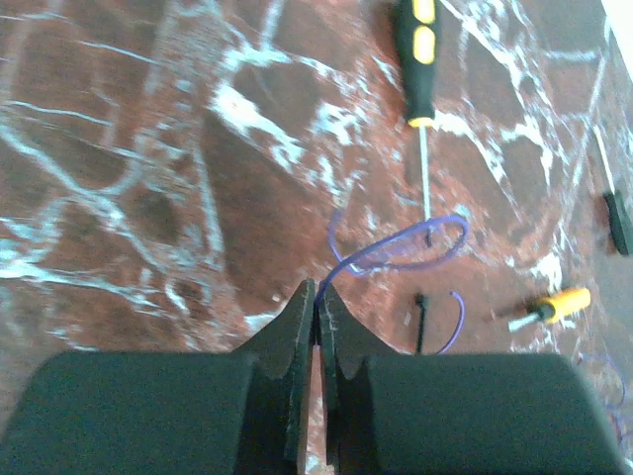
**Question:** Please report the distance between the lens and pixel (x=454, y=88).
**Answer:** 0.269 metres

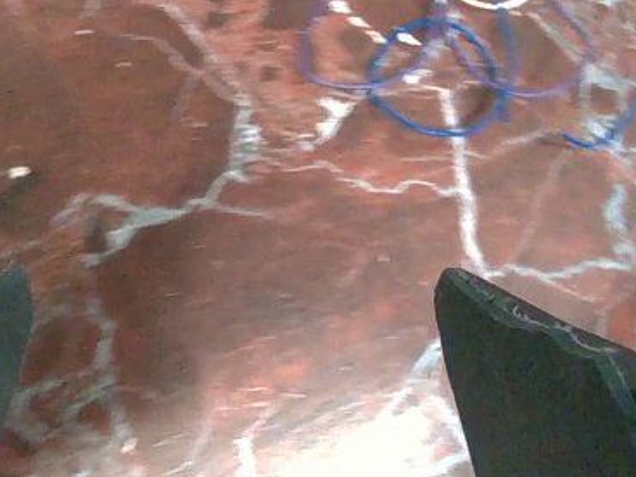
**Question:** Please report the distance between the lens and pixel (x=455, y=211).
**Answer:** 0.273 metres

